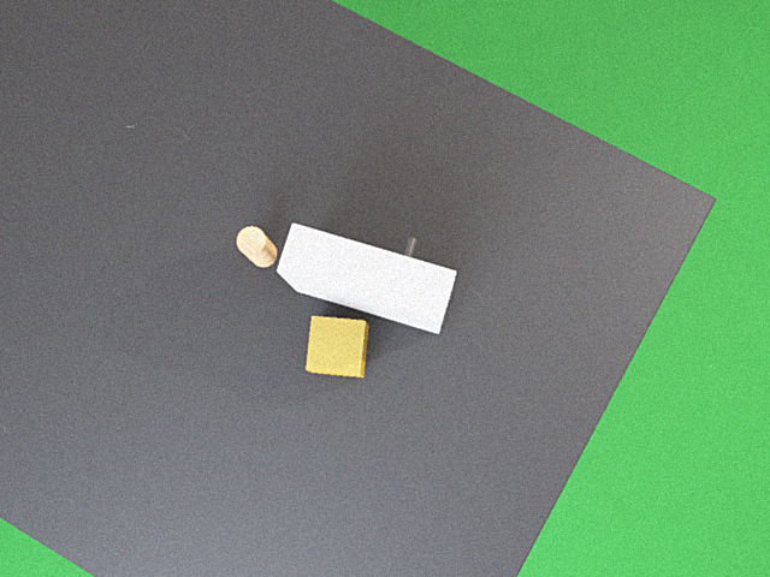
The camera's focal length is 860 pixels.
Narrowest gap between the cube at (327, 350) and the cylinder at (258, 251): 86mm
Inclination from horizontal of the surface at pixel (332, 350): 0 deg
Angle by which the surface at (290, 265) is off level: 0 deg
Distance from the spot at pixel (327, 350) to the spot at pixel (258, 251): 128mm
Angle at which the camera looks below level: 81 deg
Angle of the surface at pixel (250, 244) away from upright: 90 deg
